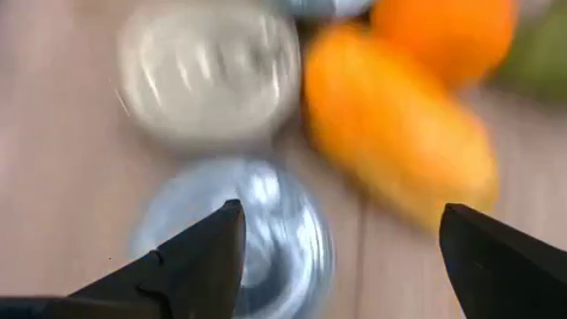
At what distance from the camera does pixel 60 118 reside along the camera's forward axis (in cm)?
20.8

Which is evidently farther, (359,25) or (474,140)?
(359,25)

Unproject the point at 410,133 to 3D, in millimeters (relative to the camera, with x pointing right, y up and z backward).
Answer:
(54, 11, -163)

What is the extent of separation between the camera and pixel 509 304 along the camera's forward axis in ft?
0.239

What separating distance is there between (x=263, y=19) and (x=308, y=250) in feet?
0.359

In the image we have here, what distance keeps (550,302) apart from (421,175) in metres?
0.105

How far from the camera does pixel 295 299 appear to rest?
157 millimetres

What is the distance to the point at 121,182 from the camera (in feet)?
0.658

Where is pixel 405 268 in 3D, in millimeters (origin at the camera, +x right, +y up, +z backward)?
(63, -56, -197)

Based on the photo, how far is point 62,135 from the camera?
206mm

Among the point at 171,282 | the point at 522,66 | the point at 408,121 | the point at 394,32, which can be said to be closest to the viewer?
the point at 171,282

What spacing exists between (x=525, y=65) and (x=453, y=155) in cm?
9.2

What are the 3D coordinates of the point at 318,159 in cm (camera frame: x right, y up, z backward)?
(1.9, 0.0, -21.1)

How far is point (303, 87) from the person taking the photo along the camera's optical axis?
0.601ft

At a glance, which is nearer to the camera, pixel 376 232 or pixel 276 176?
pixel 276 176

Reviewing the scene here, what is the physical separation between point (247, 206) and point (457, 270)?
9.6 centimetres

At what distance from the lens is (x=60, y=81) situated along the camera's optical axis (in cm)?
21.4

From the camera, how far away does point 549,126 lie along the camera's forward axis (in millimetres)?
226

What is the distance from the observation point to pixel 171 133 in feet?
0.557

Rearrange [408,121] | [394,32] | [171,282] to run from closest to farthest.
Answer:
[171,282], [408,121], [394,32]

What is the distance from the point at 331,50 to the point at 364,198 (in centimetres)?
8.0

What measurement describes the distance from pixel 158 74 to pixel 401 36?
0.378 feet

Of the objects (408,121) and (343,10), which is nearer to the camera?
(408,121)
